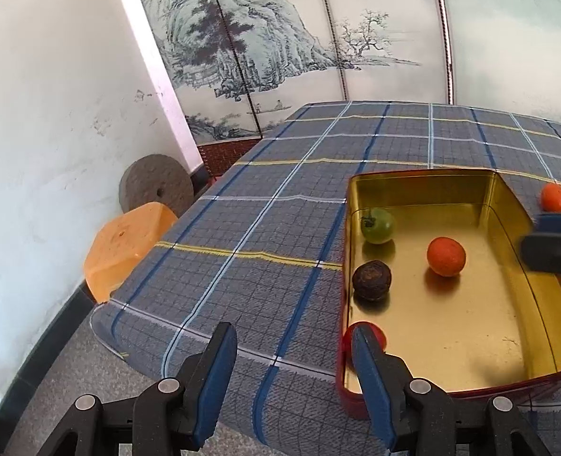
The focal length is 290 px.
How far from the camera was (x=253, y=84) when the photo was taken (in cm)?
132.8

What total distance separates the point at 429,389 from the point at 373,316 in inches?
6.44

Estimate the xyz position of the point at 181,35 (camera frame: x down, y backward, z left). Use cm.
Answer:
(-104.0, -124.7, 53.4)

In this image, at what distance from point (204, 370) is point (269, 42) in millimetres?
1393

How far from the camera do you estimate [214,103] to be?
58.63 inches

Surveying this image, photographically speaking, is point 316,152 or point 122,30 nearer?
point 316,152

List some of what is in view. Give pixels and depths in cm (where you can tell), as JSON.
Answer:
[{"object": "green fruit", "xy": [378, 225], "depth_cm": 26.6}, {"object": "red fruit", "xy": [379, 337]}, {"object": "orange fruit", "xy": [447, 256], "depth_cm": 21.6}, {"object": "gold tin", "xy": [543, 312]}, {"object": "orange stool", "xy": [125, 251], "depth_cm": 72.9}, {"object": "plaid-covered table", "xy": [244, 227], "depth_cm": 37.3}]

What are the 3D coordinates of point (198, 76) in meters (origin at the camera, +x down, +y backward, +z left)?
(-0.837, -1.403, 0.449)

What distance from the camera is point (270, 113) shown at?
1.406m

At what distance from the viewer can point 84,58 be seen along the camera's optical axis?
3.511 ft

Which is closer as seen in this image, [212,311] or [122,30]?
[212,311]

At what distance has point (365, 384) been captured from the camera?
8.7cm

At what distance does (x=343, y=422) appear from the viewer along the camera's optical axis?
0.163 meters

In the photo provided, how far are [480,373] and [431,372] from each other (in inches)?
1.58

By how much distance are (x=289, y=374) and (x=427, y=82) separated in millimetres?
1039

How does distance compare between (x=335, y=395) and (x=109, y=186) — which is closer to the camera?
(x=335, y=395)

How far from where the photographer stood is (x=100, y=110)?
4.071 feet

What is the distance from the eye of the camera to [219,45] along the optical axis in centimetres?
123.4
